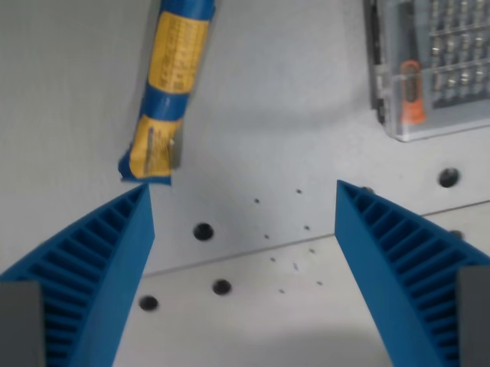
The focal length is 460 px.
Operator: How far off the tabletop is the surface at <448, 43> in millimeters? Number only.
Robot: 17
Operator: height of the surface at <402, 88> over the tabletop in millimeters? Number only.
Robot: 20
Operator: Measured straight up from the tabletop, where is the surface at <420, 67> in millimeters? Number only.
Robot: 18
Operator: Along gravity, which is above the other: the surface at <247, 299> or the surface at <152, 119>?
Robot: surface at <152, 119>
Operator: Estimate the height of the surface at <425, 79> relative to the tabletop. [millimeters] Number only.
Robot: 19
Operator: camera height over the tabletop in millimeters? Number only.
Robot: 349
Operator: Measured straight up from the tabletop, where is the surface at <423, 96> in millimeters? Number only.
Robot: 19
